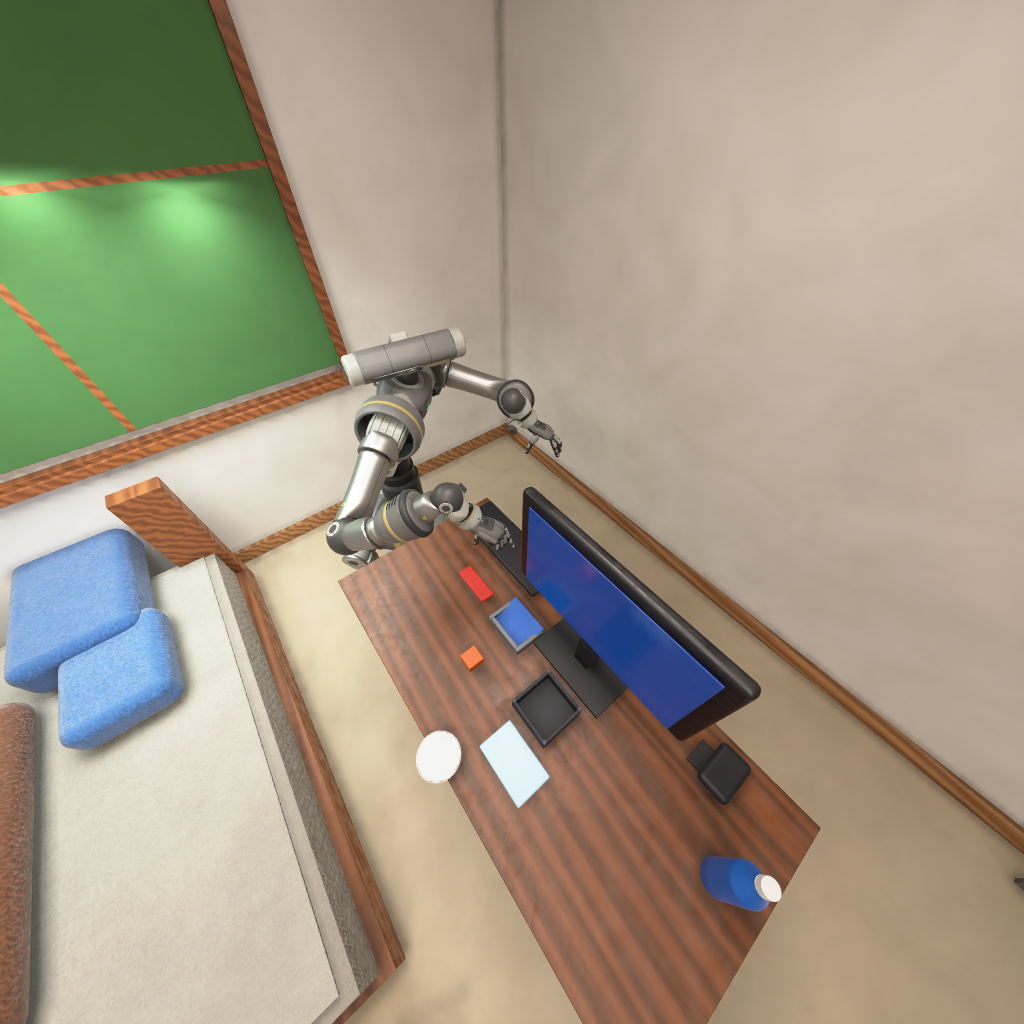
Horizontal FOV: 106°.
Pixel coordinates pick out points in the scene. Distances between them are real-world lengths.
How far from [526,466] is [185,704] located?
2.125 metres

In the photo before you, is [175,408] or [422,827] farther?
[175,408]

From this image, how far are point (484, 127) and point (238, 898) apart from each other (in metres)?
2.897

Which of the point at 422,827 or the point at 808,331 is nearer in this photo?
the point at 808,331

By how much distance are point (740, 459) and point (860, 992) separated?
5.725 ft

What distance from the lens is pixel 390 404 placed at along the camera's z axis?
1056 mm

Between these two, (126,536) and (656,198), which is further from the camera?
(126,536)

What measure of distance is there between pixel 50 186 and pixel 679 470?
2.344 meters

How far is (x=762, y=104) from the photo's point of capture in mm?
1024

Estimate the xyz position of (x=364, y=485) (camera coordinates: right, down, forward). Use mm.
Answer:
(-387, -70, 1003)

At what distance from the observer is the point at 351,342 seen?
73.48 inches

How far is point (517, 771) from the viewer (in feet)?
3.059

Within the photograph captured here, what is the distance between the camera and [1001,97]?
75.6 cm

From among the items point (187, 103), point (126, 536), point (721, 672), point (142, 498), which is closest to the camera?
point (721, 672)

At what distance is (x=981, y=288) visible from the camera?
0.884 metres

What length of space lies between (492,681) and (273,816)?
0.835m

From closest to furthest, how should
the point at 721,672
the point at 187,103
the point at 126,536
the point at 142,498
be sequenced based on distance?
the point at 721,672 → the point at 187,103 → the point at 142,498 → the point at 126,536

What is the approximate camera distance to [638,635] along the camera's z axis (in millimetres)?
762

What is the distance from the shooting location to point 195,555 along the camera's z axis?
178.4 cm

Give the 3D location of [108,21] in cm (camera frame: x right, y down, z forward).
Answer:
(-104.1, -126.6, 98.7)

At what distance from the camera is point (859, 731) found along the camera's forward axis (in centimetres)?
164.2

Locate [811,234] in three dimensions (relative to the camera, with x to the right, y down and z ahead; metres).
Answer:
(0.837, -0.775, 1.069)

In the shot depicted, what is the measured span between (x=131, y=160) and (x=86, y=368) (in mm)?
681
